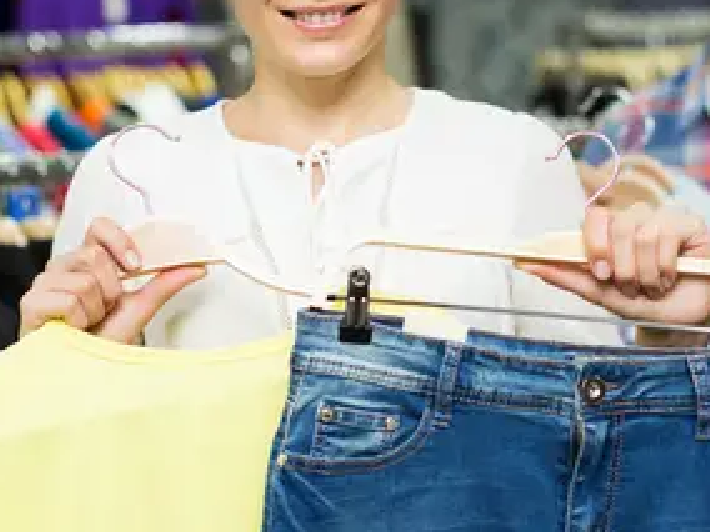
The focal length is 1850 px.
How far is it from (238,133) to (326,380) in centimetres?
37

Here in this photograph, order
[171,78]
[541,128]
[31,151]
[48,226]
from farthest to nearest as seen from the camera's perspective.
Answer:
[171,78], [31,151], [48,226], [541,128]

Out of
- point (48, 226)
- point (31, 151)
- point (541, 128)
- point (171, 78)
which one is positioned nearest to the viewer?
point (541, 128)

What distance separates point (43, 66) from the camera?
172 inches

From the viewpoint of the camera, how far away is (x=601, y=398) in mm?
1417

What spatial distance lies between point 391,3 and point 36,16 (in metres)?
3.03

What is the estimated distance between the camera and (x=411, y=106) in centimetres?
168

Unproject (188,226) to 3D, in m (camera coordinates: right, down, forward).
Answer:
(-0.14, -0.03, 1.55)

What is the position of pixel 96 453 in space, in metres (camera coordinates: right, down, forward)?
(-0.20, 0.14, 1.43)

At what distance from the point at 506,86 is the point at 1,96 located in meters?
1.88

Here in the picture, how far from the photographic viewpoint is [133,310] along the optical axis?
1.53m

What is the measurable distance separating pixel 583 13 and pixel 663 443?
3.91 metres

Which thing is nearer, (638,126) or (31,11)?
(638,126)

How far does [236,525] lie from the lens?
1.43 metres

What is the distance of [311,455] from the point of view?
4.55ft

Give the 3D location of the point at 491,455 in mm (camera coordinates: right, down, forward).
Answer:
(105, 147, 1424)

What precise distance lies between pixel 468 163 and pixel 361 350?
32cm

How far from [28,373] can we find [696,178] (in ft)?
3.91

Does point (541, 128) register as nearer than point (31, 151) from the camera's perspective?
Yes

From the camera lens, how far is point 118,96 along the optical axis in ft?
11.8

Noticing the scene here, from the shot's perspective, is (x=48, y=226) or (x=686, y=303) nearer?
(x=686, y=303)

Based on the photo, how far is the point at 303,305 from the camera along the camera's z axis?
1555 millimetres

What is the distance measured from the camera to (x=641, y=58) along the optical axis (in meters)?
4.40
